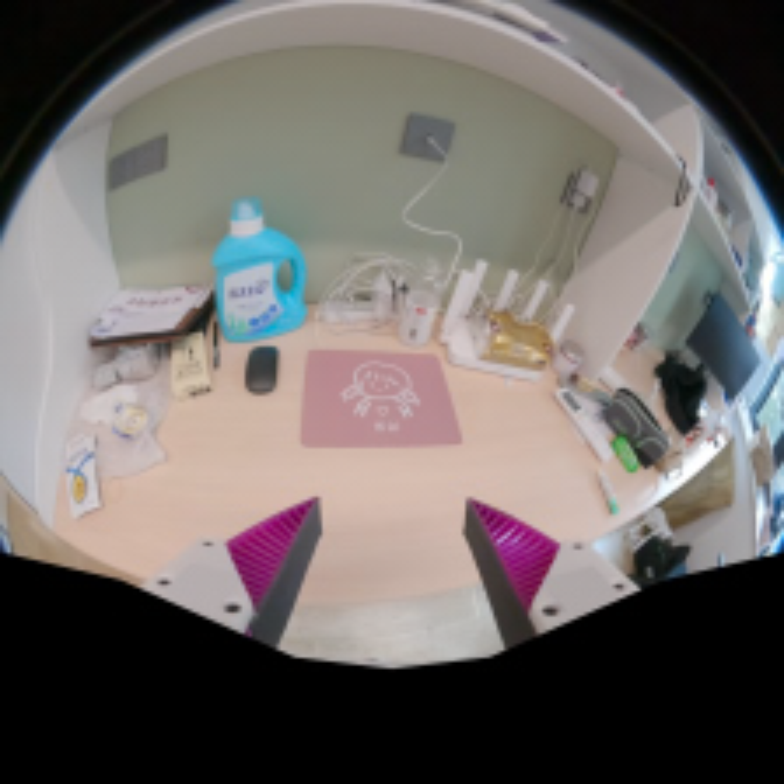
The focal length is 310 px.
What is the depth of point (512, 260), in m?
0.642
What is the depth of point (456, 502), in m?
0.425
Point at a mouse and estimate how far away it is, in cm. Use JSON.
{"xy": [260, 369], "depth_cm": 48.7}
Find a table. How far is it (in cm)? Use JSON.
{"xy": [211, 491], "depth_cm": 36.1}
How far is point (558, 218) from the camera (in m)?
0.549
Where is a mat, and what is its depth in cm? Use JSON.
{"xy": [379, 397], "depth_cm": 52.8}
